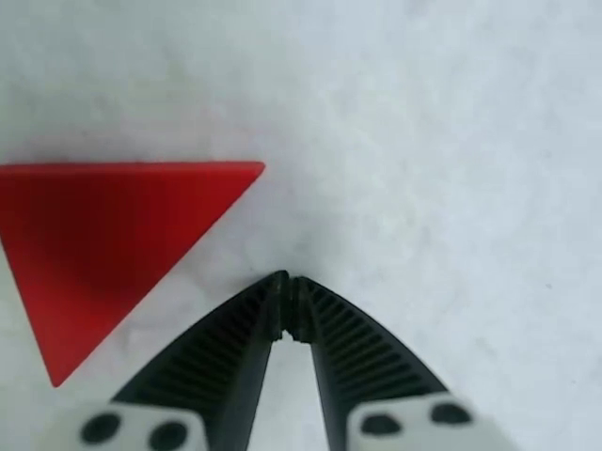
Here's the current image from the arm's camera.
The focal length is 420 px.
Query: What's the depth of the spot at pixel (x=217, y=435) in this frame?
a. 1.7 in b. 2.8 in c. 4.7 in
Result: b. 2.8 in
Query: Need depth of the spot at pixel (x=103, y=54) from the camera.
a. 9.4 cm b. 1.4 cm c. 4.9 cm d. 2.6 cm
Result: a. 9.4 cm
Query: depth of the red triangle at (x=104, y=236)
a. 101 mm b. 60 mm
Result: a. 101 mm
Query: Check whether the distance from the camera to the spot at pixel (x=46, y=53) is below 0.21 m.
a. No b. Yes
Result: b. Yes
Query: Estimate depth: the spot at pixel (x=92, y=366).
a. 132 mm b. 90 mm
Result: a. 132 mm
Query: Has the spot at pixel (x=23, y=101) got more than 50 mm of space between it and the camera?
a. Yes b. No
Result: a. Yes
